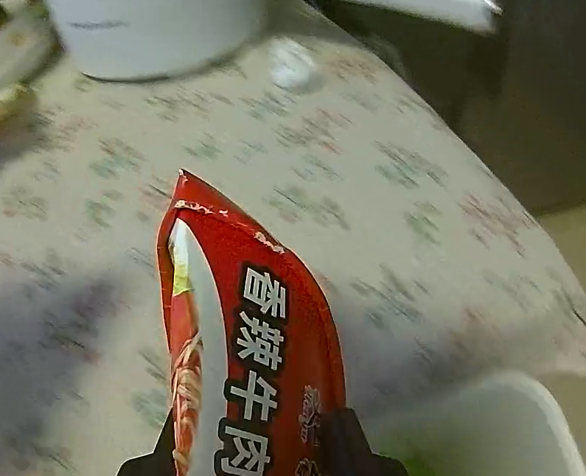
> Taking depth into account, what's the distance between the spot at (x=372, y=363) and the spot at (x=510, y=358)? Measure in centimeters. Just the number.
10.4
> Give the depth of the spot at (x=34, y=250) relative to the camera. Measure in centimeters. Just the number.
27.8
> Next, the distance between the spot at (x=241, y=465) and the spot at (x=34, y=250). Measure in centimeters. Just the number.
26.0
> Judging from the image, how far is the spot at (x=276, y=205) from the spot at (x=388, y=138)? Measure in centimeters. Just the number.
10.6
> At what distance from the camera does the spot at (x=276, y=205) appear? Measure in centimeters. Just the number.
29.2
